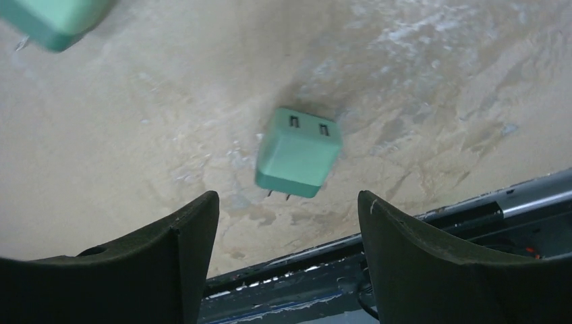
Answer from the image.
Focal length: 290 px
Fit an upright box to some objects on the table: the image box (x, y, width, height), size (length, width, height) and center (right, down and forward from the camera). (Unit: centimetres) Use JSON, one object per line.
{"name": "green power adapter", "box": [255, 107, 88, 91], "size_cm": [4.3, 4.1, 2.7], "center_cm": [0.5, -0.7, 17.7]}

